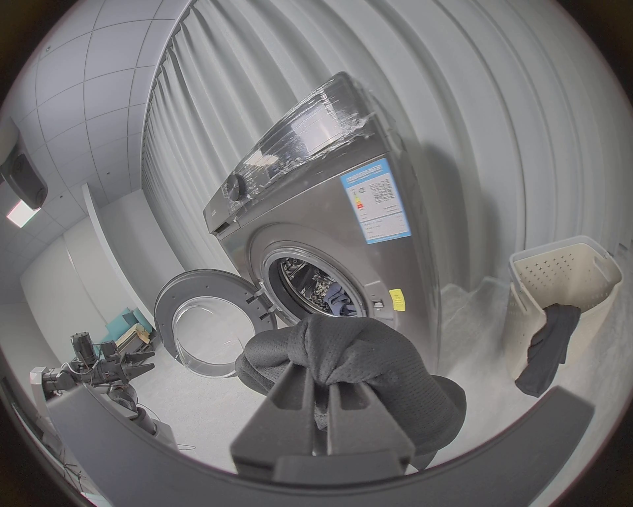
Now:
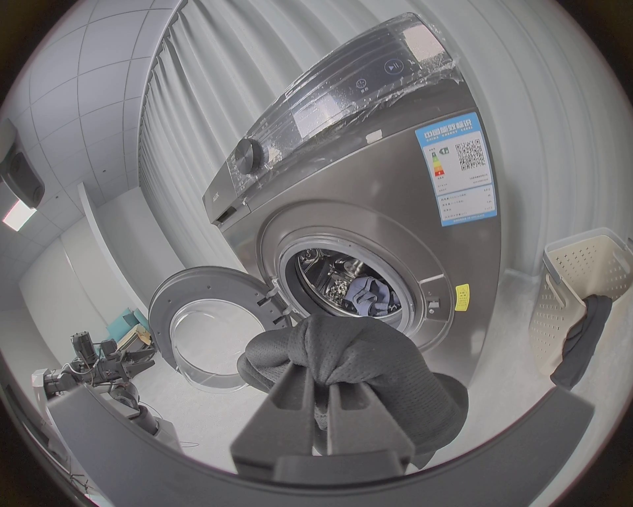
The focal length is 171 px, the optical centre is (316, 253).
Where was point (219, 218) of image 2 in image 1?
[216, 230]
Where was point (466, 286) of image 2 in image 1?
[398, 290]
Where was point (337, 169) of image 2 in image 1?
[294, 203]
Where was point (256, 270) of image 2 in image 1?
[247, 274]
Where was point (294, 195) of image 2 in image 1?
[269, 218]
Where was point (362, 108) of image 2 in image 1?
[304, 163]
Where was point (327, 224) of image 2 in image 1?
[294, 240]
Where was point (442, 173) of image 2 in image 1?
[362, 206]
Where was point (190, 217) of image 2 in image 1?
[191, 222]
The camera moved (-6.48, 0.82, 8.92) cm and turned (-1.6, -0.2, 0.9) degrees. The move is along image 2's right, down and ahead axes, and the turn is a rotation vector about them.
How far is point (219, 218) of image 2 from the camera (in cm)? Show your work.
Same point in image 1: (216, 230)
Lens distortion: too large to triangulate
Estimated depth ≈ 40.9 cm
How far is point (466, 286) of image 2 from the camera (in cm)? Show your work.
Same point in image 1: (398, 290)
Lens distortion: too large to triangulate
Estimated depth ≈ 18.9 cm
